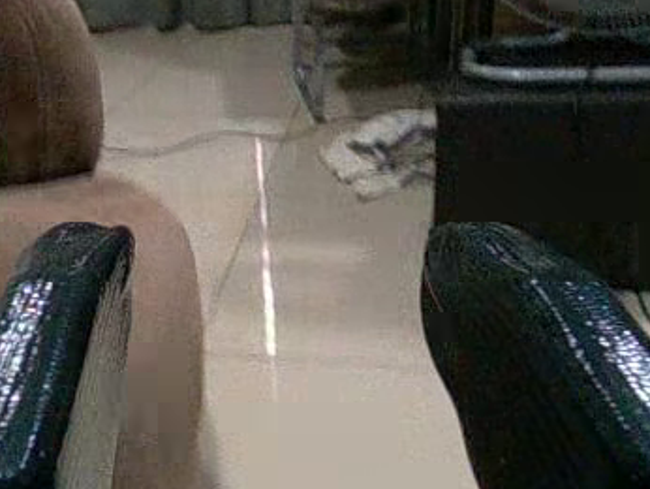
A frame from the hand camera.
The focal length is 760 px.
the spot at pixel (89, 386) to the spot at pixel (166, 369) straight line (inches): 20.4
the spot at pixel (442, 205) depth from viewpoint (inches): 45.7
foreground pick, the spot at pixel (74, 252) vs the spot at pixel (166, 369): spot at pixel (74, 252)
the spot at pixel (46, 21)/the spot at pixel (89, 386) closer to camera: spot at pixel (89, 386)
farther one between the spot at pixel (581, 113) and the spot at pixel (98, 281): spot at pixel (581, 113)
